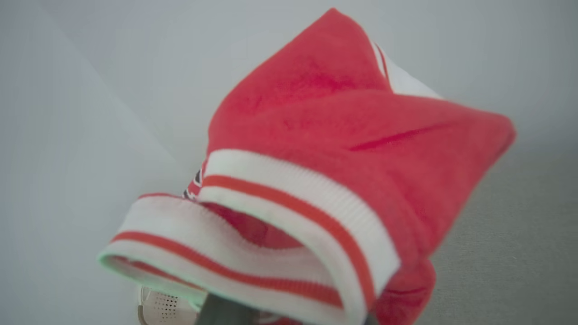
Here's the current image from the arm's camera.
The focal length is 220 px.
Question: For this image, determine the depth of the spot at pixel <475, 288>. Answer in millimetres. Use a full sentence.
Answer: Relative to the camera, the spot at pixel <475, 288> sits at a depth of 285 mm.

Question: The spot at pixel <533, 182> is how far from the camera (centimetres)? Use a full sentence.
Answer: From the viewpoint of this photo, the spot at pixel <533, 182> is 36.3 cm away.

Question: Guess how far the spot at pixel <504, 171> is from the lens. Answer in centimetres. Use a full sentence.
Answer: The estimated depth of the spot at pixel <504, 171> from the camera is 39.0 cm.

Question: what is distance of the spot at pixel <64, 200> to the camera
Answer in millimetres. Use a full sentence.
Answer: The range from the camera to the spot at pixel <64, 200> is 418 mm.

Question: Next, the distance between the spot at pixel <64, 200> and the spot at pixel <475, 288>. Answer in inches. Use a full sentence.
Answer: The Euclidean distance from the spot at pixel <64, 200> to the spot at pixel <475, 288> measures 28.1 in.

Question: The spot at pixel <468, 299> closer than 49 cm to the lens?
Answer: Yes.

